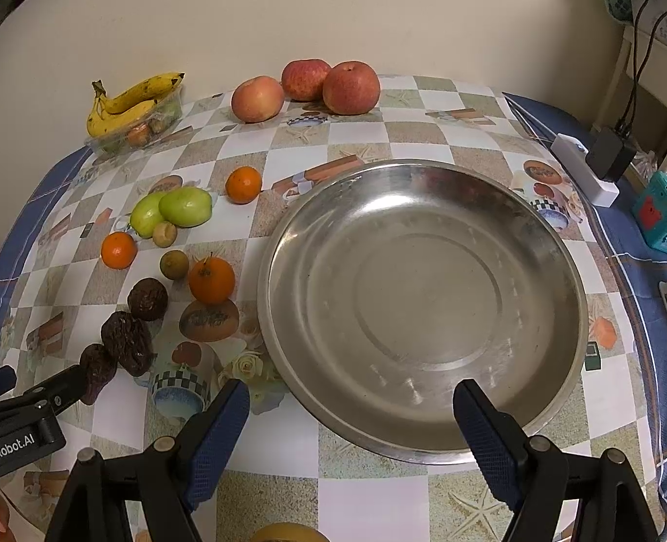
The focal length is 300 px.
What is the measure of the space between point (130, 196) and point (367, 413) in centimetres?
37.7

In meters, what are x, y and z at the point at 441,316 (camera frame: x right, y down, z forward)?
(0.077, 0.031, 0.201)

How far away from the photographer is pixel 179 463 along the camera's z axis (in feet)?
0.197

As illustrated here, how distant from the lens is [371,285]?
8.62 inches

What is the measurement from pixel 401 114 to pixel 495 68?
262 mm

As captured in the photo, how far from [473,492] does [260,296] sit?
184 millimetres

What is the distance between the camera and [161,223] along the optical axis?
251 mm

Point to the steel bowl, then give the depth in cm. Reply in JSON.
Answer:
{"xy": [536, 241], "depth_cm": 20.6}

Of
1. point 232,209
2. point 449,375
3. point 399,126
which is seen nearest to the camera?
point 449,375

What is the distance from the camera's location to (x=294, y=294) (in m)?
0.205

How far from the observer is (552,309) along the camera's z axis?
183 millimetres

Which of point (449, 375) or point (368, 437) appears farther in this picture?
point (449, 375)

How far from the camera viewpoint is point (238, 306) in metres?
0.219

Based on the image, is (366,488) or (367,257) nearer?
(366,488)

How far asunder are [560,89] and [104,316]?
80.3 centimetres

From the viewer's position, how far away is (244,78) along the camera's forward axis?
1.476ft

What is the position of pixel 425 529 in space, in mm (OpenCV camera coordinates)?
(53, 151, 121)

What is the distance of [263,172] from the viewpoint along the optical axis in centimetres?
29.9
